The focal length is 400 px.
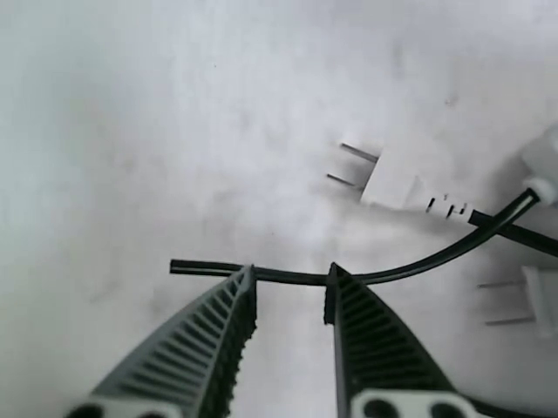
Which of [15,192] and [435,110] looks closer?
[435,110]

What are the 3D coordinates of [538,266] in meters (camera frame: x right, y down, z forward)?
(0.090, 0.021, 0.133)

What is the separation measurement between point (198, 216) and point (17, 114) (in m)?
0.086

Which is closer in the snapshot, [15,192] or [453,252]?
[453,252]

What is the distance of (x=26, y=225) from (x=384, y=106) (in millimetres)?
144

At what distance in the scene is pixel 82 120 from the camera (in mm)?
156

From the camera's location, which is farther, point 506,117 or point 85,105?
point 85,105

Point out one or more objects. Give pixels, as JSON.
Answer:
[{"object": "black cable", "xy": [209, 269]}]

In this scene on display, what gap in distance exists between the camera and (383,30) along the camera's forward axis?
13.9cm

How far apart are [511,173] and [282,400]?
4.40 inches

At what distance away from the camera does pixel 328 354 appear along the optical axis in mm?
142

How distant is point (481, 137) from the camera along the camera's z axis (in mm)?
135

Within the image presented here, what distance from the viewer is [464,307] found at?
0.136 meters

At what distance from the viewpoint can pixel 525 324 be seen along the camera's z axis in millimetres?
134

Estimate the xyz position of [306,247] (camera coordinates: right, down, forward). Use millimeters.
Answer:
(13, 16, 143)

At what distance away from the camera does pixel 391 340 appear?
0.098 m

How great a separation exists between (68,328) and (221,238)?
7.1 centimetres

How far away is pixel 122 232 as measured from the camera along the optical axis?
0.501 ft
